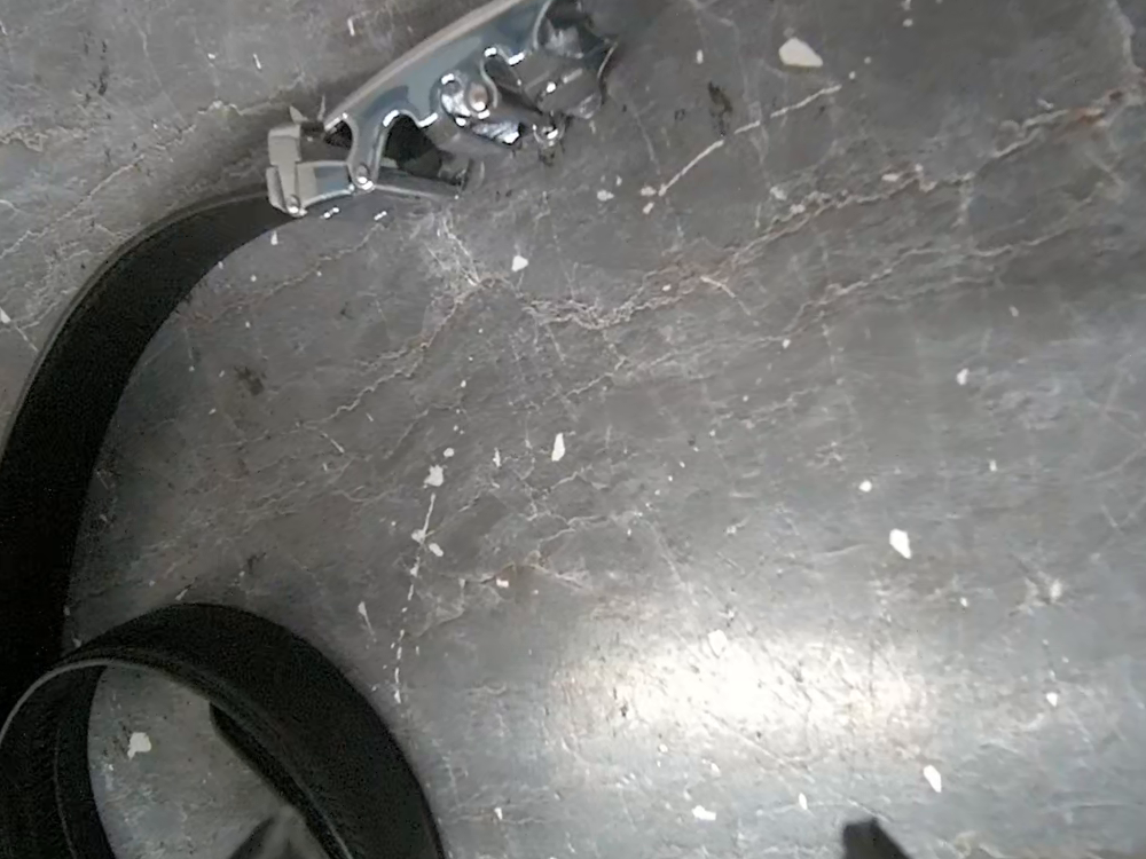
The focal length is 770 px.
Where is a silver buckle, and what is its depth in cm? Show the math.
Location: (495, 84)
Edges: (271, 199), (602, 34)
Size in pixels = √((602 − 271)² + (199 − 34)²) = 370 px
Physical size ≈ 8.6 cm
Depth = focal length × physical size / size in pixels = 770 × 8.6 / 370 = 17.9 cm
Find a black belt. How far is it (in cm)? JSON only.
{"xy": [296, 718], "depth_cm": 21.7}
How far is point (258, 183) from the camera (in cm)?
20.6
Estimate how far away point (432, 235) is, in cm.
20.0
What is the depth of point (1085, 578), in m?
0.171
